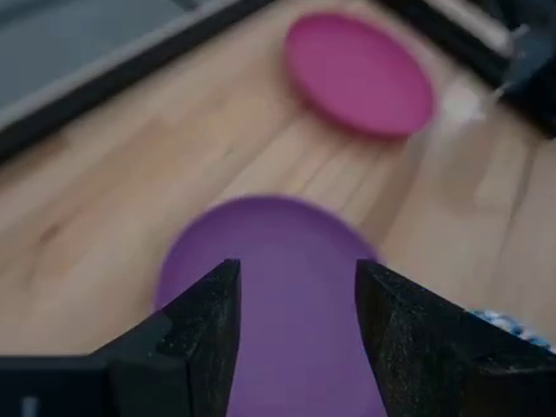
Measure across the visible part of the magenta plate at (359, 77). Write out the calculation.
Real size ≈ 19.3 cm
Edges: (288, 35), (431, 117)
Size in the image = √((431 - 288)² + (117 - 35)²) = 165 px
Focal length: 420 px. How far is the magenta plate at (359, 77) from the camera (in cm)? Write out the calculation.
Depth = focal length × real size / size in the image = 420 × 19.3 / 165 = 49.1 cm
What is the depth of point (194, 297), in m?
0.082
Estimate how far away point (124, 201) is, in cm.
33.3
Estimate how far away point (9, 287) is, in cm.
27.6
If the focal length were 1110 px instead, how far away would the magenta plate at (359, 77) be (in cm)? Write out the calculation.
Depth = focal length × real size / size in the image = 1110 × 19.3 / 165 = 129.8 cm
